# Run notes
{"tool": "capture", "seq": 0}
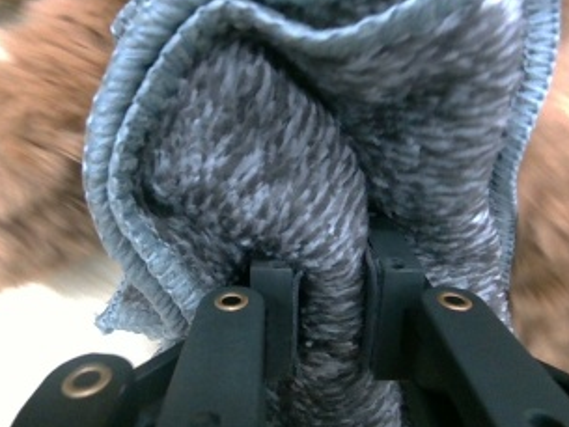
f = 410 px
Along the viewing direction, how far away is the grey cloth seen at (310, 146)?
About 7.9 cm.

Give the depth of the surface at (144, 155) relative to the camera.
Roughly 8.2 cm.

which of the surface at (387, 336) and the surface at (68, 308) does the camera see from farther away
The surface at (68, 308) is the more distant one.

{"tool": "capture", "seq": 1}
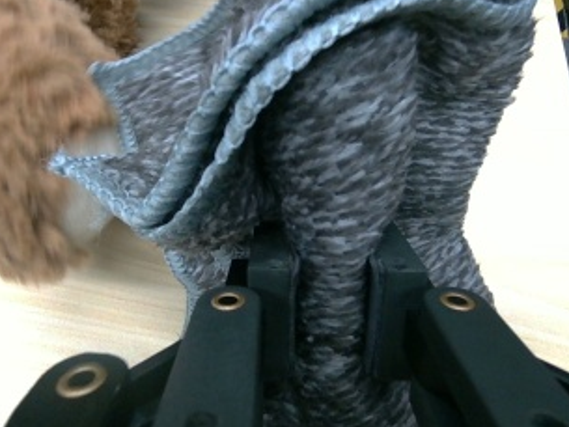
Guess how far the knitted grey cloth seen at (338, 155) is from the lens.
Depth: 7.0 cm.

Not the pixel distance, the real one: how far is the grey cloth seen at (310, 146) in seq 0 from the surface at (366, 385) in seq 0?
About 5.6 cm, straight-line.

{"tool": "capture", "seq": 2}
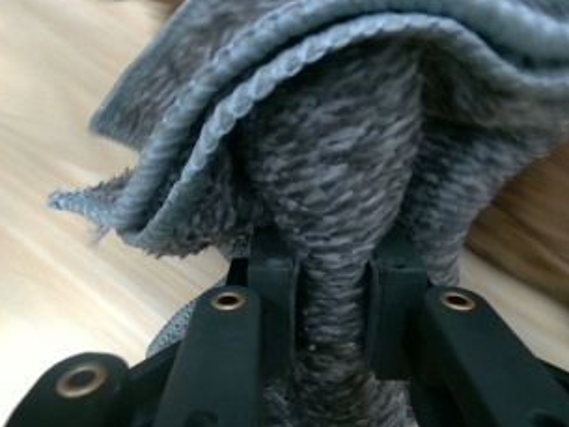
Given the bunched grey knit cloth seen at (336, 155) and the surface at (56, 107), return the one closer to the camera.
The bunched grey knit cloth seen at (336, 155).

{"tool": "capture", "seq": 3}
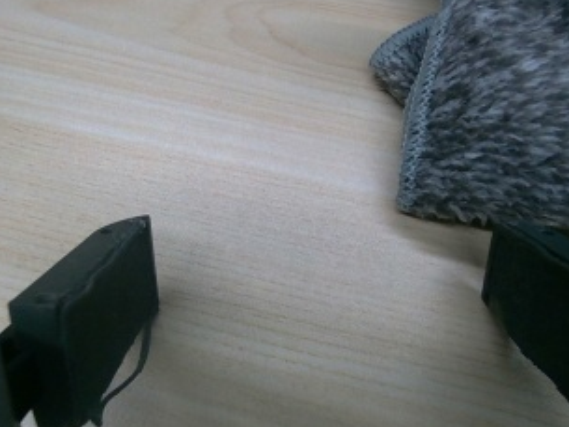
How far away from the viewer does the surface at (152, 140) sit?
It's roughly 12.5 cm from the lens.

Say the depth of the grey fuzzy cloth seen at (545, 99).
It's 9.0 cm away.

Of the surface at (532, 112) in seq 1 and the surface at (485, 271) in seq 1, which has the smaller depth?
The surface at (485, 271) in seq 1 is nearer.

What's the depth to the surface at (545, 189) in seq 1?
18.6 cm from the camera.

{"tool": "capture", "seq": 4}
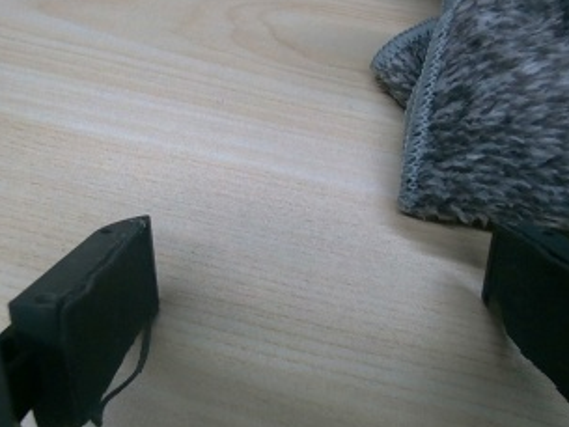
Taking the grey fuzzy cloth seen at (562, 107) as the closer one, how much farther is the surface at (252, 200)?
The surface at (252, 200) is farther by 2.5 cm.

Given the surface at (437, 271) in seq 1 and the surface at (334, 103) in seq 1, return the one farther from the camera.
The surface at (437, 271) in seq 1.

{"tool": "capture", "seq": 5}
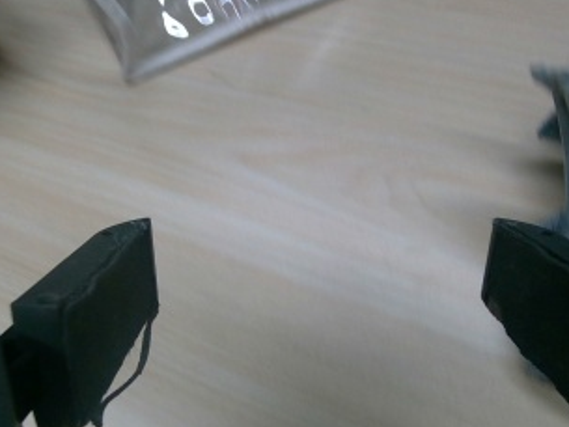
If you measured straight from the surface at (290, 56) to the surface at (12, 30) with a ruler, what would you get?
My estimate is 20.3 cm.

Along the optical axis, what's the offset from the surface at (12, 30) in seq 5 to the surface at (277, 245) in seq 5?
-10.0 cm.

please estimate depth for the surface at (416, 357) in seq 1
Somewhere near 7.1 cm.

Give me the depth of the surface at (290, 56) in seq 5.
Approximately 25.7 cm.

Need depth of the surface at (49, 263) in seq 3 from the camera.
10.6 cm, roughly.

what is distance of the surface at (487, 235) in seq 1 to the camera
Approximately 17.6 cm.

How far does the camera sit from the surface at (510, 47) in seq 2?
6.8 cm or so.

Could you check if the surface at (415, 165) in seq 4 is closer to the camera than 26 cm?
yes

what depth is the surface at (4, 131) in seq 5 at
Around 23.3 cm.

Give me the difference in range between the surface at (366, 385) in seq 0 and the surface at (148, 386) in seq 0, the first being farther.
2.5 cm more distance.

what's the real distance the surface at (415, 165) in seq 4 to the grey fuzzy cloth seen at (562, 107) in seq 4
approx 3.4 cm

